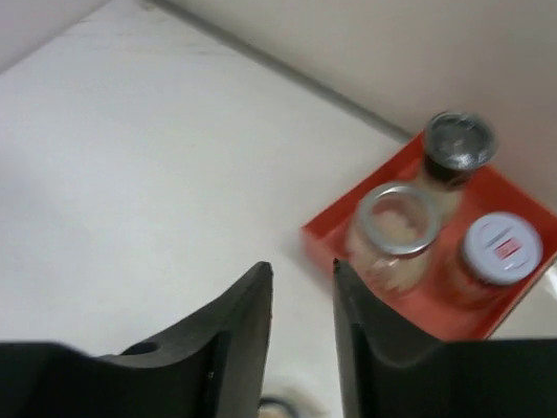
The breadth of the white-lidded jar near (499, 249) is about 5.5 centimeters.
Along the camera's viewing axis, the white-lidded jar near (499, 249) is 34.1 centimeters out.
At full length, the white-lidded jar near (499, 249) measures close to 10.6 centimeters.
When the red tray and the grey-lidded jar near (460, 141) are compared by distance to the camera, the closer is the grey-lidded jar.
